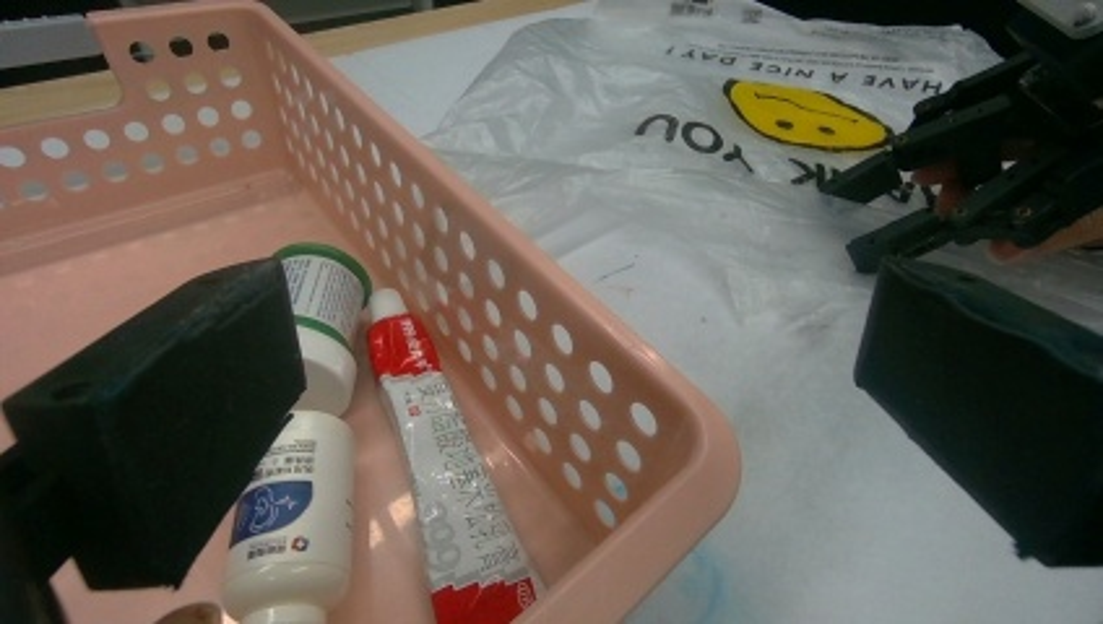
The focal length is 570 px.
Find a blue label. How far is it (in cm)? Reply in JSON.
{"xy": [274, 503], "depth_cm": 14.9}
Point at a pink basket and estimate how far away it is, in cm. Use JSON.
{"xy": [243, 159], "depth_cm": 28.6}
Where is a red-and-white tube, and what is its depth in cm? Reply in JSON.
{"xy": [485, 583], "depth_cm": 15.9}
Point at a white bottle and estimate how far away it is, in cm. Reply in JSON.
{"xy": [290, 562], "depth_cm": 14.0}
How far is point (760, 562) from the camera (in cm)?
18.0
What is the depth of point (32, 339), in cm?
21.4
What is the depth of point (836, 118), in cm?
40.3
